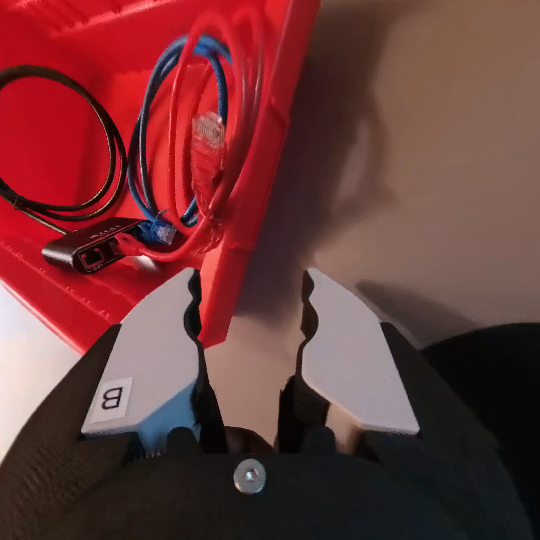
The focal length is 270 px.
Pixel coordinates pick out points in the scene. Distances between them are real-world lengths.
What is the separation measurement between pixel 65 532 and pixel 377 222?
169 mm

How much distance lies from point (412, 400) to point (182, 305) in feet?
0.250

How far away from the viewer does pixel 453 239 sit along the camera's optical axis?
14.4 cm

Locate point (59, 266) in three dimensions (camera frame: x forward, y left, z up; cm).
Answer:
(20.1, 16.5, 0.2)

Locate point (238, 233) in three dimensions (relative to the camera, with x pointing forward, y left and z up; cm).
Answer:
(15.0, 1.8, 1.9)

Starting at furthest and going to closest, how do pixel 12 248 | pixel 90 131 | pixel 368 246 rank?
pixel 90 131 > pixel 12 248 > pixel 368 246

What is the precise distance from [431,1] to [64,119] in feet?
1.098

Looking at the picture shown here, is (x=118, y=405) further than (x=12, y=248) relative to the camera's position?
No

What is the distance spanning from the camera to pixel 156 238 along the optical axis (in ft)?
0.695

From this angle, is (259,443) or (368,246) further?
(259,443)

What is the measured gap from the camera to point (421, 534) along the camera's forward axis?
0.041 metres

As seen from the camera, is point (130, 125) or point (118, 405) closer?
point (118, 405)

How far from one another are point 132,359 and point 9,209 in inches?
12.53

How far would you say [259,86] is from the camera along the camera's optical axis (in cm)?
13.3

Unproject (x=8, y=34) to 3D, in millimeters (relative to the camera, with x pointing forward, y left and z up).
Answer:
(241, 233, 207)

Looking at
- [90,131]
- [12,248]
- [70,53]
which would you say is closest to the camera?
[12,248]

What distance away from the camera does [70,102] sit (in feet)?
0.956

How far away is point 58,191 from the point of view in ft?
0.988

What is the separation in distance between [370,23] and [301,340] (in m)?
0.192

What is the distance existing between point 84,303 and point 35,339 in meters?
0.325

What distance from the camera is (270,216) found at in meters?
0.195

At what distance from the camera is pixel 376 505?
44mm

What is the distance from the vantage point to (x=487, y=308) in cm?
13.5
